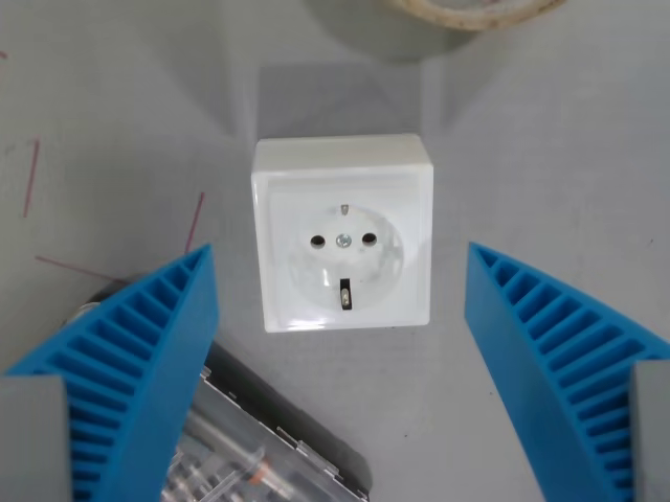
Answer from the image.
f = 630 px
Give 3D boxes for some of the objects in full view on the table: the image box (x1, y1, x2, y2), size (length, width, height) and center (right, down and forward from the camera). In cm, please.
1. white power socket: [251, 135, 433, 333]; [6.0, 5.9, 5.1]; [0.3, -1.0, 23.7] cm

